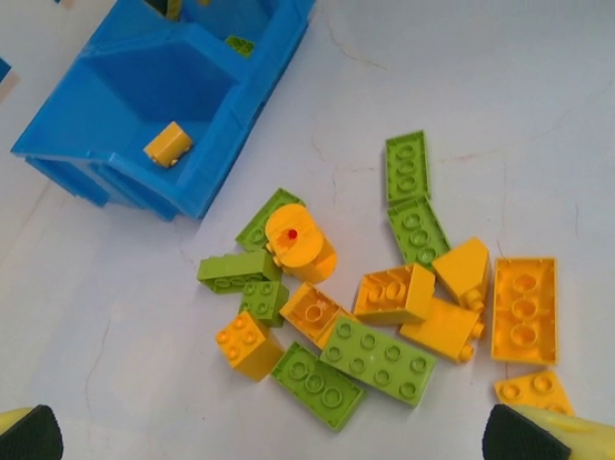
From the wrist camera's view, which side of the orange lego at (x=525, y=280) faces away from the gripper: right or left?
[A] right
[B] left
[A]
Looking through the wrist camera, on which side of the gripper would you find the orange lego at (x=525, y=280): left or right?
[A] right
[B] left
[A]
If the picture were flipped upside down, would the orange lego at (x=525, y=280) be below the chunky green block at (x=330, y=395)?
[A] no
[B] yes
[B]
